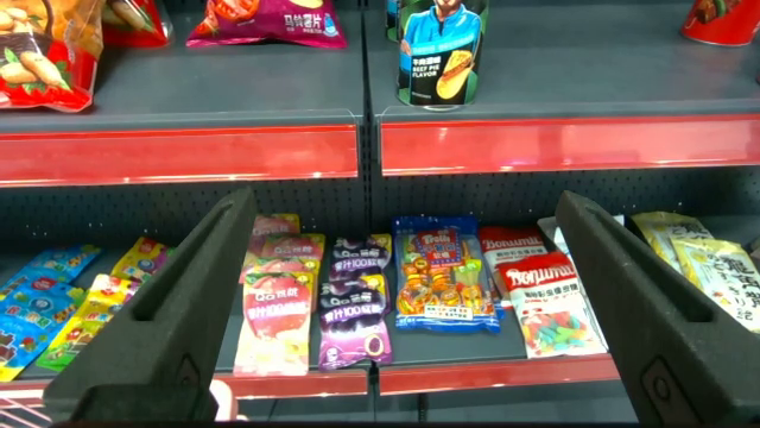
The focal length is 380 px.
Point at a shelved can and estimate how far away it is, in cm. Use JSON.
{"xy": [442, 24], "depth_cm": 25.7}
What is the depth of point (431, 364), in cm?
58.3
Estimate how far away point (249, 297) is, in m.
0.626
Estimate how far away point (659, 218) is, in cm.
78.8
